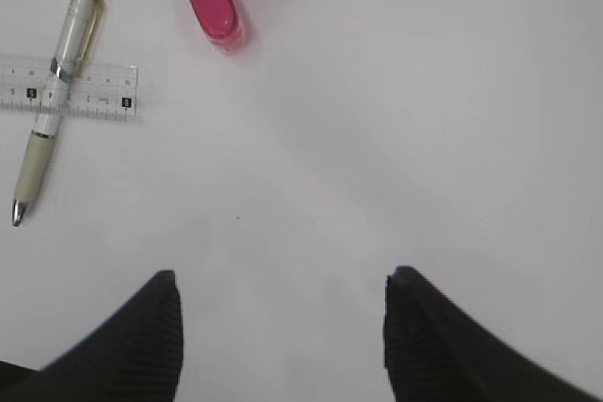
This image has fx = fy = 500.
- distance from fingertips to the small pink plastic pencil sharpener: 160 millimetres
